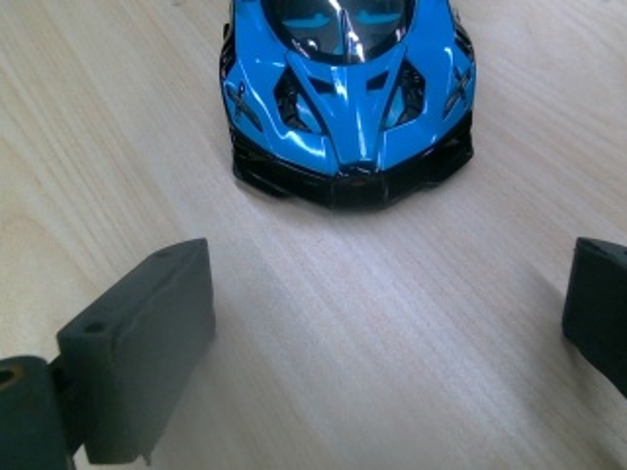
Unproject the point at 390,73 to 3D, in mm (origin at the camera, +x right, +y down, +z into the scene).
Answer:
(21, -43, 112)

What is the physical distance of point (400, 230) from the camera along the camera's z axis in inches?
4.55

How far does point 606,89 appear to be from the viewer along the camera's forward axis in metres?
0.13

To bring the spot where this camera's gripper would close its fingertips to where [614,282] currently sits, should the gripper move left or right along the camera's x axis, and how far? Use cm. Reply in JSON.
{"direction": "right", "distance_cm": 3.6}

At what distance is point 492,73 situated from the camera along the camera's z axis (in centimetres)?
14.1

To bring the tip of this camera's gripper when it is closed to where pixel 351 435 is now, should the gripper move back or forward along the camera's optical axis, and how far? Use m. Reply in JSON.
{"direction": "back", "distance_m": 0.018}

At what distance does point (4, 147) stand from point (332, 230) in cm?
10.8

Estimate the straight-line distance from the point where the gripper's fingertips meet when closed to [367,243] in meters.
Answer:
0.007

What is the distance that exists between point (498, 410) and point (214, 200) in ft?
0.30

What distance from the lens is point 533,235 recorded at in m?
0.11

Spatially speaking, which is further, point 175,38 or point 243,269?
point 175,38

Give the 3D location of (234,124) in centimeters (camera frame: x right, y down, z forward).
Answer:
(-2.0, -2.9, 11.3)

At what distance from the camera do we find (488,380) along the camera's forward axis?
0.10m

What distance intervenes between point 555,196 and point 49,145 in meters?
0.15

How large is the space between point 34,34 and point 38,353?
0.13 meters

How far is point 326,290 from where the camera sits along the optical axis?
0.359ft

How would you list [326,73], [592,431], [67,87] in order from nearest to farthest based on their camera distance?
1. [592,431]
2. [326,73]
3. [67,87]

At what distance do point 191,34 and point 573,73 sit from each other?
137mm

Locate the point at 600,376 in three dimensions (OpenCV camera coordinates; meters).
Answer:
(0.066, 0.033, 0.093)

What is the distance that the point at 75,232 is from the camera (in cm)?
12.5

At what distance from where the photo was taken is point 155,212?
125 millimetres

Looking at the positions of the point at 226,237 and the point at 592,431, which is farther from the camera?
the point at 226,237

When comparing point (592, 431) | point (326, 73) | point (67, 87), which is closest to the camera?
point (592, 431)

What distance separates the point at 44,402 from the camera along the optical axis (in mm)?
48

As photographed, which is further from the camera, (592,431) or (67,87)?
(67,87)

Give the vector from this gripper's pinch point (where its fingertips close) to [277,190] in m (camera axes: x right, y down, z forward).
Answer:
(-0.028, -0.018, 0.006)

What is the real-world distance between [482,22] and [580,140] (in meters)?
0.06
